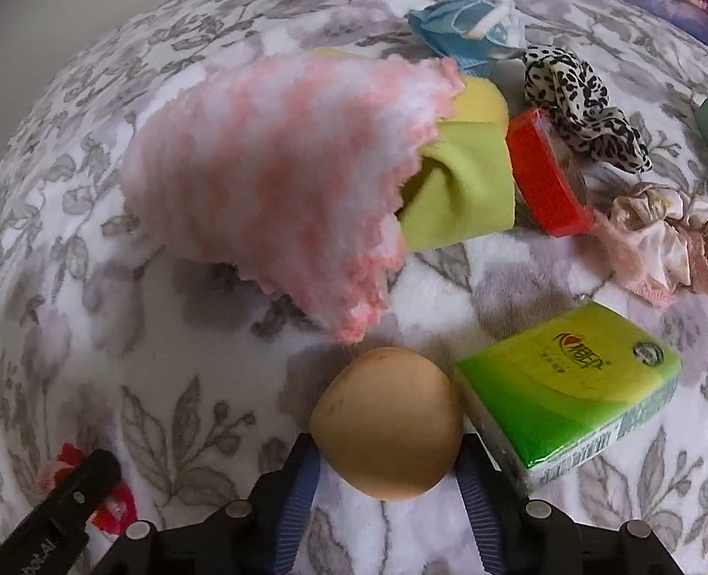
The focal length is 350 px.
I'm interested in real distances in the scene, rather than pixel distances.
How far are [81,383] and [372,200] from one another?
0.589 ft

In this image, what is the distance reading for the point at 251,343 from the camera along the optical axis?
13.7cm

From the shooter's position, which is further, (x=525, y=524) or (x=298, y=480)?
(x=298, y=480)

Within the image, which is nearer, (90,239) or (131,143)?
(131,143)

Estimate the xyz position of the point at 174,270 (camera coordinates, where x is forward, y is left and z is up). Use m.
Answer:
(0.156, 0.087, 0.011)

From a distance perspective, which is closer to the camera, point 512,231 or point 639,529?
point 639,529

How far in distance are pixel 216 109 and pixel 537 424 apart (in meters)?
0.122

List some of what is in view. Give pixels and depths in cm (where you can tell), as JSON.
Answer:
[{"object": "blue mask", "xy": [464, 26]}, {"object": "green tissue pack", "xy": [567, 387], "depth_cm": 8.1}, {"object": "leopard scrunchie", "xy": [579, 101], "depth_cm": 11.1}, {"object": "pink-and-white fuzzy cloth", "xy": [275, 187], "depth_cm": 9.1}, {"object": "red block", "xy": [544, 175], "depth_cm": 10.6}, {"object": "tan soft ball", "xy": [386, 433], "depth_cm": 10.0}]

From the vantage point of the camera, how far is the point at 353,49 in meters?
0.199

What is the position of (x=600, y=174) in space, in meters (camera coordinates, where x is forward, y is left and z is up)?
(0.143, -0.124, 0.065)

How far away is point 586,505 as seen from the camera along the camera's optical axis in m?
0.095

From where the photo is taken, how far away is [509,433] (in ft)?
0.251

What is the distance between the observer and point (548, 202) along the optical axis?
10.9cm

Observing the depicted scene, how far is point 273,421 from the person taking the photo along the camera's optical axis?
0.125 m

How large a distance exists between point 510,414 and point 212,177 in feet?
0.350

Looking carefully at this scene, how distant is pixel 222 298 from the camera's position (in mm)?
146

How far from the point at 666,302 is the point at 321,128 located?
15.0cm

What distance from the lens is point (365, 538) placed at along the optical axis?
0.343 ft
